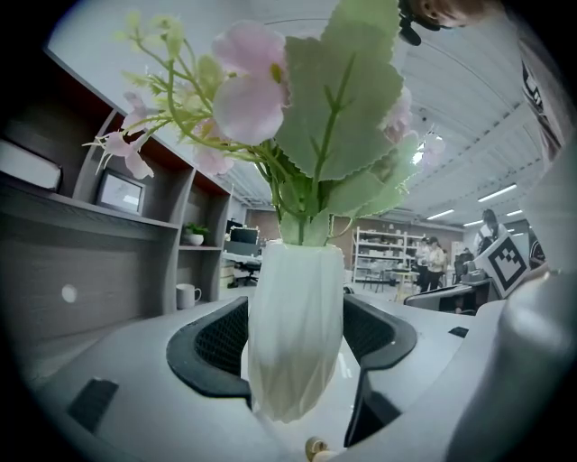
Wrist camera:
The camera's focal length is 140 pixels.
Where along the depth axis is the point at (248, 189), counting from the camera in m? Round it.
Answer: 4.4 m
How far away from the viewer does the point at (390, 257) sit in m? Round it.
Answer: 4.2 m
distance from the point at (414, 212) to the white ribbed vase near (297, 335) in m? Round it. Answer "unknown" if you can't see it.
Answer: 6.3 m
